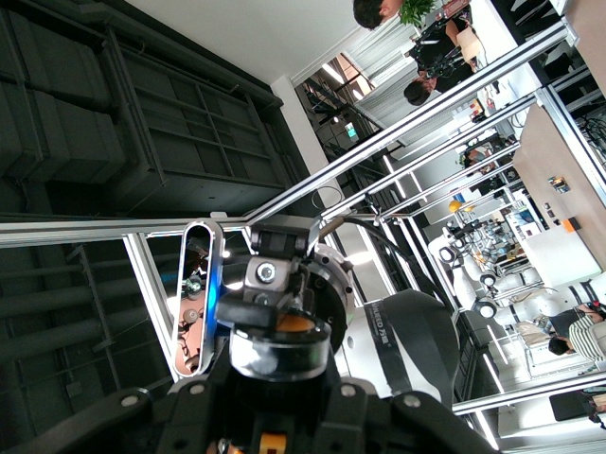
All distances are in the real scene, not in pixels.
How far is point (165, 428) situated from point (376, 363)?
24.2 centimetres

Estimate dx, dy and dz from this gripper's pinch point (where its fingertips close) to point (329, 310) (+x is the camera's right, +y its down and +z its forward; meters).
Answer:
(0.026, -0.005, 0.078)

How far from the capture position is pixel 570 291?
6.999ft

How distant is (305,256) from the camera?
0.168 meters

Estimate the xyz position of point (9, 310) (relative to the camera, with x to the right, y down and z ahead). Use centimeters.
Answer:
(-182.4, 50.8, 224.1)

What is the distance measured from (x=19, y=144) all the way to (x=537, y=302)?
3.555 metres

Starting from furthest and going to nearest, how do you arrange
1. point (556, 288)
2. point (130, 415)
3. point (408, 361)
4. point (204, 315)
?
point (556, 288) → point (408, 361) → point (204, 315) → point (130, 415)

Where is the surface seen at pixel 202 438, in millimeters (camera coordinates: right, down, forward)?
(-25, 51, 88)

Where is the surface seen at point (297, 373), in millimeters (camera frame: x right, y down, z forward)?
(-3, 51, 129)

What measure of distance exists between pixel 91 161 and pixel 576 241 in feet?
11.435

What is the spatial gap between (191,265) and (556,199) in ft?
8.777

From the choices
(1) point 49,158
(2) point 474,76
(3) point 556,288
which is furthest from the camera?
(1) point 49,158

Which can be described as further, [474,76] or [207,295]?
[474,76]

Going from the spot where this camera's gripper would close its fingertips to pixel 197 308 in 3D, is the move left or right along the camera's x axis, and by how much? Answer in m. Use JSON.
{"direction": "left", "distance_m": 0.053}

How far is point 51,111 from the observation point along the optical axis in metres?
2.837

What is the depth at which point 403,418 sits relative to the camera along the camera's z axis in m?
0.103

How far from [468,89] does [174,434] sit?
1166 millimetres

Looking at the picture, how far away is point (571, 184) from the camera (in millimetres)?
1776

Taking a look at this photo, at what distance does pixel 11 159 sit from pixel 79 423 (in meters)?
3.177

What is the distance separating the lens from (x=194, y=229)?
0.232 meters

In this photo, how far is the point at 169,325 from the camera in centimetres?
94.2

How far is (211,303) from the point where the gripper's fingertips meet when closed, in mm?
63

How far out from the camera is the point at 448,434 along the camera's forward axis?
9.4cm

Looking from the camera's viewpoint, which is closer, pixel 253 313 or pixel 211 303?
pixel 253 313

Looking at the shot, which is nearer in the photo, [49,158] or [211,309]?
[211,309]

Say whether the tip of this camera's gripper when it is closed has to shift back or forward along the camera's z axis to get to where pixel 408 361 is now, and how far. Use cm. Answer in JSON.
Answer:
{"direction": "forward", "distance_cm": 13.5}

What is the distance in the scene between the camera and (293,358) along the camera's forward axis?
129 mm
